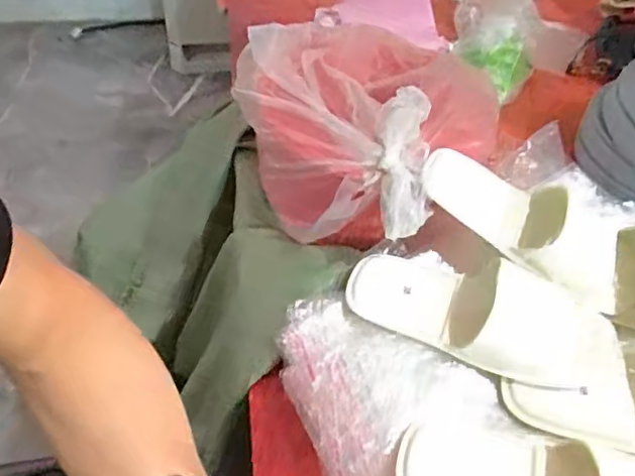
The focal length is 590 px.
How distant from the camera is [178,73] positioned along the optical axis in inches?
70.04

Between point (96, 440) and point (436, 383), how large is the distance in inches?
11.12

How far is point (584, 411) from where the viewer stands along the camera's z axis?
1.568ft

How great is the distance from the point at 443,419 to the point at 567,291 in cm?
16.4

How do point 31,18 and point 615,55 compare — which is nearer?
point 615,55

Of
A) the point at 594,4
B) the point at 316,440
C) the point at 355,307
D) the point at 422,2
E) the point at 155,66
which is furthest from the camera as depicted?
the point at 155,66

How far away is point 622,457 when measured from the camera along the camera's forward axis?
0.45 m

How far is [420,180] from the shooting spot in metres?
0.55

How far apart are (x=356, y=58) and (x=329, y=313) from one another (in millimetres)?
323

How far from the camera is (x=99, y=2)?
1.83 meters

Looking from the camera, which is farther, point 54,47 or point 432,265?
point 54,47

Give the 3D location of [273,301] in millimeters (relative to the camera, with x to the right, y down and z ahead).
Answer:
(-44, 62, 582)

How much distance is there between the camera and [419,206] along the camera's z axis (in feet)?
1.73

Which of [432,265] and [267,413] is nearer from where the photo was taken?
[267,413]

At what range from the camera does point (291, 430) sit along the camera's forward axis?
496mm

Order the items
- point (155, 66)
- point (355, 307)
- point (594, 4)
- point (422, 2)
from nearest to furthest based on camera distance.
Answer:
point (355, 307) < point (422, 2) < point (594, 4) < point (155, 66)

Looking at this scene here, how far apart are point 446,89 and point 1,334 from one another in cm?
51.1

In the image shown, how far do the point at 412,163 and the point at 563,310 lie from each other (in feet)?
0.61

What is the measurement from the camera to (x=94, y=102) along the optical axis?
1710mm

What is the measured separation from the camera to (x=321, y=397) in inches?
19.31

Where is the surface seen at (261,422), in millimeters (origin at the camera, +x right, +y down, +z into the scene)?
(-48, 159, 512)

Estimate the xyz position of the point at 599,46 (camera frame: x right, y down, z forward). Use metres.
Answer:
(0.445, -0.302, 0.936)

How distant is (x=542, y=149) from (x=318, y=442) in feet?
1.28
